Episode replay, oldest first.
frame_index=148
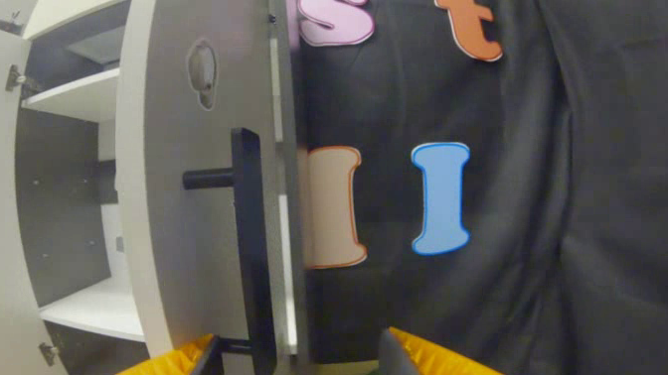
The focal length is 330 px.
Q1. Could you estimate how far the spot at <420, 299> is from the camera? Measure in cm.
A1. 67.7 centimeters

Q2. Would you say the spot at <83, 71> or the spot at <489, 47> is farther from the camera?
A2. The spot at <489, 47>

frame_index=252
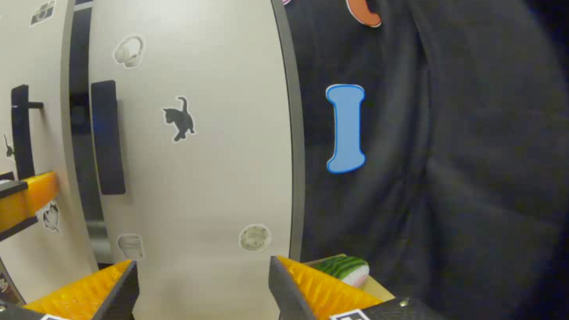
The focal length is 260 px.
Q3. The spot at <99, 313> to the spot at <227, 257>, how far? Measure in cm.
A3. 26.7 centimeters

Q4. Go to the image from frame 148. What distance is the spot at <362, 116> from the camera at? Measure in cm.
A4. 68.8 centimeters

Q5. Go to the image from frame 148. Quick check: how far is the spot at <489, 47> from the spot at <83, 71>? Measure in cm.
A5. 102.5 centimeters

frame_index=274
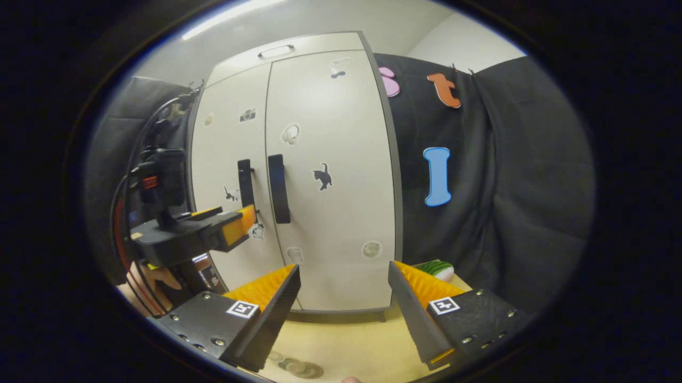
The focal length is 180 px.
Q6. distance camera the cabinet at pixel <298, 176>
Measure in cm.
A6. 33.3 centimeters

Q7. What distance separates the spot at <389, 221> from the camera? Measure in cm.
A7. 33.4 centimeters

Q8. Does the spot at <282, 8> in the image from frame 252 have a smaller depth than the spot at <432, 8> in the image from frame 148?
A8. Yes

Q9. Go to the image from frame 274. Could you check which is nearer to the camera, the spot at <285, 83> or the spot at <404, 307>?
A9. The spot at <404, 307>

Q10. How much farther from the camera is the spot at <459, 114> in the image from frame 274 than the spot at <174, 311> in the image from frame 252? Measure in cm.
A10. 31.0 centimeters

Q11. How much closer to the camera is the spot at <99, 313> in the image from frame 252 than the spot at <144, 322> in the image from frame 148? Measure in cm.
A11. 3.9 centimeters

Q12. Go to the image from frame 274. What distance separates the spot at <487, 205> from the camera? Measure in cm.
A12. 64.2 centimeters

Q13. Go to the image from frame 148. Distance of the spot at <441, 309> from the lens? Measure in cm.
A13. 67.6 centimeters

